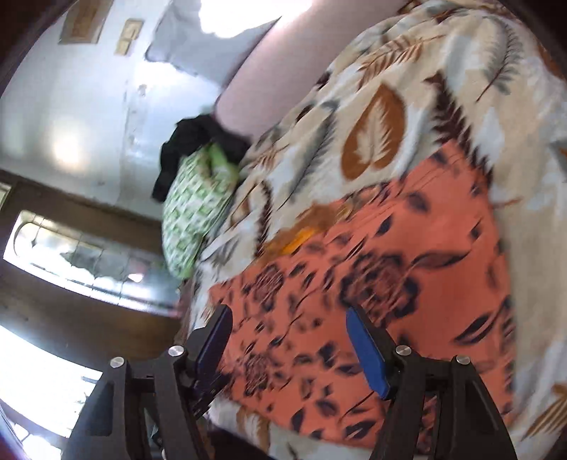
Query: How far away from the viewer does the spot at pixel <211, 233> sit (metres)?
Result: 0.739
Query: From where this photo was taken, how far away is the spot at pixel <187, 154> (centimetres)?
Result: 63.9
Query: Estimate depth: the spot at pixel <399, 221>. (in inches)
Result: 6.7
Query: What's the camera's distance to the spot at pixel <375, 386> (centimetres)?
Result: 7.0
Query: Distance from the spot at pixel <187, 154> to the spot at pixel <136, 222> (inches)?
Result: 32.0
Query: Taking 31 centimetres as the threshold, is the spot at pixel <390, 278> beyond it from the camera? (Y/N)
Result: N
